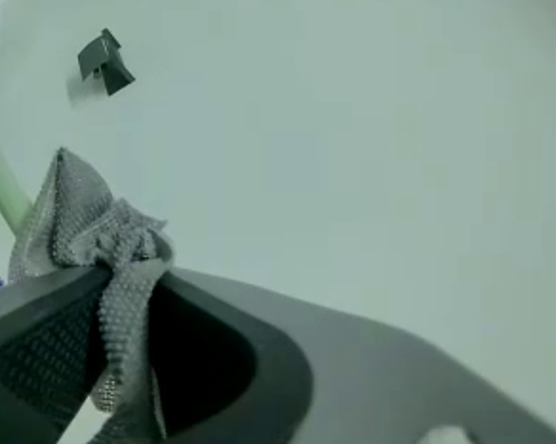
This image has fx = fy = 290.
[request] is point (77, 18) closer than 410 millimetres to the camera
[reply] no
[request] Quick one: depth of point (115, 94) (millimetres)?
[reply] 672 millimetres
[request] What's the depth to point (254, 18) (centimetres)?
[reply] 69.5 centimetres
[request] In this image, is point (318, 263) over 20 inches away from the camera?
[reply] yes
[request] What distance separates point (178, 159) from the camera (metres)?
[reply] 0.649 metres
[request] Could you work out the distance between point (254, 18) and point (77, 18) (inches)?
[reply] 28.2 inches
